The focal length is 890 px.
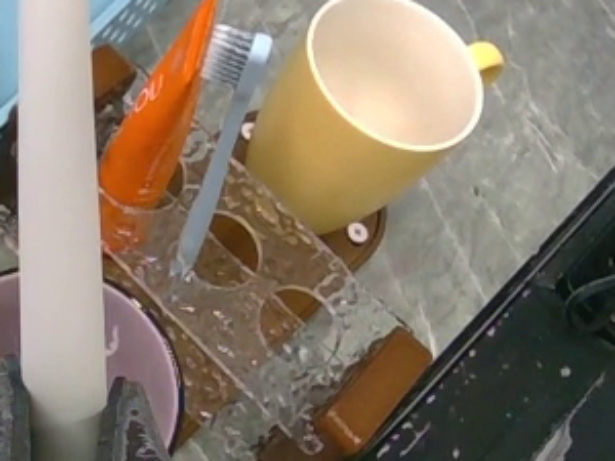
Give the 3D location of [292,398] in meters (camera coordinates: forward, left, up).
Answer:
(0.348, 0.007, -0.066)

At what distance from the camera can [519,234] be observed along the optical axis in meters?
0.561

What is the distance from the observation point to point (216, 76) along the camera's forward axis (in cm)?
26.2

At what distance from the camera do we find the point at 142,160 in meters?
0.333

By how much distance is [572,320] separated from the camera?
21.32 inches

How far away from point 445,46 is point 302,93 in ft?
0.246

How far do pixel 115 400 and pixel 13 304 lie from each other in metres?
0.195

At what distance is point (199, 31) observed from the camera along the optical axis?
294mm

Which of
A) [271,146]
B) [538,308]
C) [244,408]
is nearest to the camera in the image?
[244,408]

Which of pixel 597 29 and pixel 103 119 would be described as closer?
pixel 103 119

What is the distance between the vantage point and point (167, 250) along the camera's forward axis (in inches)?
13.92

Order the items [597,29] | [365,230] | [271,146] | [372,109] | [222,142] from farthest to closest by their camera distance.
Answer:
[597,29] → [365,230] → [372,109] → [271,146] → [222,142]

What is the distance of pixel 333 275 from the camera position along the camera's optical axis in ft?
1.249

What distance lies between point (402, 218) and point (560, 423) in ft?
0.456

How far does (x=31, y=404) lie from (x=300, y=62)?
276 mm

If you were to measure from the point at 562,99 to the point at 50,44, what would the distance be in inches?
21.88

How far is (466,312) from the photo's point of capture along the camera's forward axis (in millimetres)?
517

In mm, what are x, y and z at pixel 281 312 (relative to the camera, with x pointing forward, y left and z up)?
(363, 12, -33)

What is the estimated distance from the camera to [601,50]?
68.0cm

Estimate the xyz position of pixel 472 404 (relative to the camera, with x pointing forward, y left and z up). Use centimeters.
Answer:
(48.8, -8.4, -9.2)

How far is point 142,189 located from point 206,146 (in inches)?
1.88

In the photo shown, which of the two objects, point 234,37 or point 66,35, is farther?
point 234,37
